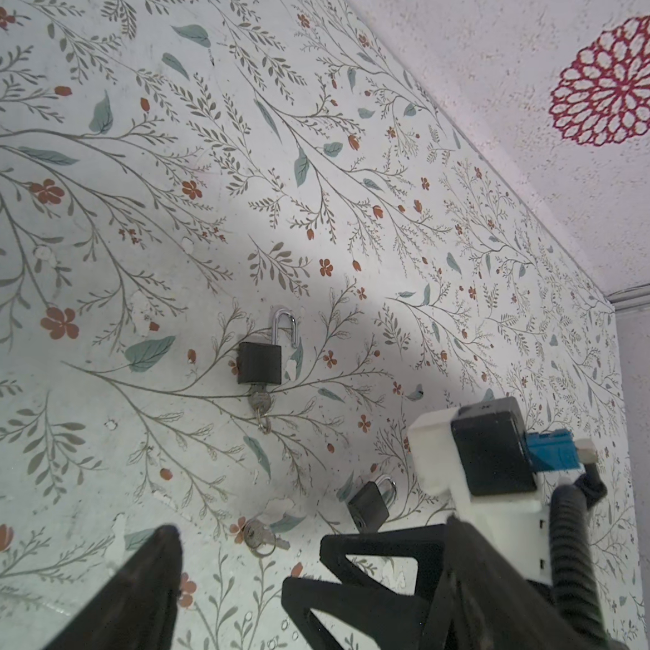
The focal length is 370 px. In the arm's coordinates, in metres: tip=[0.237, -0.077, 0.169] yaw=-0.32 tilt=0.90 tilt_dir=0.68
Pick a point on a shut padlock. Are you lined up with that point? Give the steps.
Shut padlock: pixel (365, 508)
Spot straight below the gripper: (157, 482)
Gap right in the picture ≈ 0.158 m
Gap up in the picture ≈ -0.028 m
Picture right, in the arm's axes = (cos(yaw), sin(yaw)) = (cos(-0.32), sin(-0.32)) = (0.949, -0.315)
Picture up, in the arm's axes = (-sin(yaw), cos(yaw)) = (0.315, 0.949)
Move = gap right · picture right + gap up · picture up = 0.158 · (0.949, -0.315) + (-0.028) · (0.315, 0.949) = (0.141, -0.076) m
Goal = tip + move = (0.237, -0.077) + (0.141, -0.076) = (0.378, -0.153) m
Distance to move = √(0.141² + (-0.076)²) = 0.160 m
Lined up (within 0.02 m)? 0.160 ≥ 0.02, so no
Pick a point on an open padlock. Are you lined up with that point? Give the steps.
Open padlock: pixel (259, 362)
Spot straight below the gripper: (157, 482)
Gap right in the picture ≈ 0.061 m
Gap up in the picture ≈ 0.074 m
Picture right, in the arm's axes = (cos(yaw), sin(yaw)) = (cos(-0.32), sin(-0.32)) = (0.949, -0.315)
Picture up, in the arm's axes = (-sin(yaw), cos(yaw)) = (0.315, 0.949)
Move = gap right · picture right + gap up · picture up = 0.061 · (0.949, -0.315) + 0.074 · (0.315, 0.949) = (0.081, 0.051) m
Goal = tip + move = (0.237, -0.077) + (0.081, 0.051) = (0.318, -0.026) m
Distance to move = √(0.081² + 0.051²) = 0.096 m
Lined up (within 0.02 m)? 0.096 ≥ 0.02, so no
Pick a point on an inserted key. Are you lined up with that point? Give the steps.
Inserted key: pixel (260, 402)
Spot straight below the gripper: (157, 482)
Gap right in the picture ≈ 0.065 m
Gap up in the picture ≈ 0.048 m
Picture right, in the arm's axes = (cos(yaw), sin(yaw)) = (cos(-0.32), sin(-0.32)) = (0.949, -0.315)
Picture up, in the arm's axes = (-sin(yaw), cos(yaw)) = (0.315, 0.949)
Move = gap right · picture right + gap up · picture up = 0.065 · (0.949, -0.315) + 0.048 · (0.315, 0.949) = (0.077, 0.025) m
Goal = tip + move = (0.237, -0.077) + (0.077, 0.025) = (0.314, -0.052) m
Distance to move = √(0.077² + 0.025²) = 0.081 m
Lined up (within 0.02 m)? 0.081 ≥ 0.02, so no
